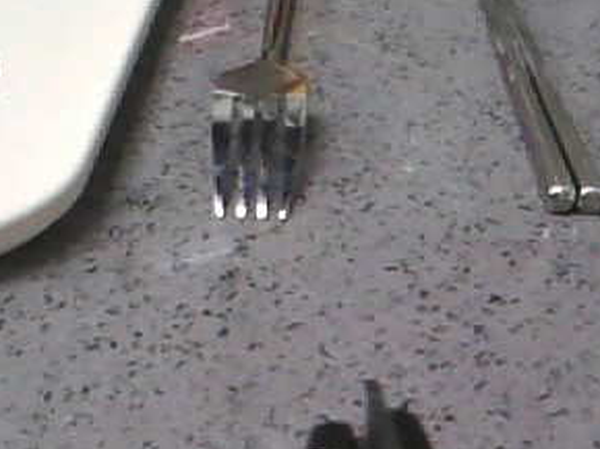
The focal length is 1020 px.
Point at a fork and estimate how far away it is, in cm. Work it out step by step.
Pixel: (259, 102)
Opposite edges: (225, 70), (304, 76)
Apparent size = √((304 − 225)² + (76 − 70)²) = 79 px
Physical size ≈ 2.0 cm
Depth = focal length × physical size / apparent size = 1020 × 2.0 / 79 = 25.8 cm
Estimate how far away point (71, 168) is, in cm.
21.9
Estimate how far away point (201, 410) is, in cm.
18.4
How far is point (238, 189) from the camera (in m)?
0.238
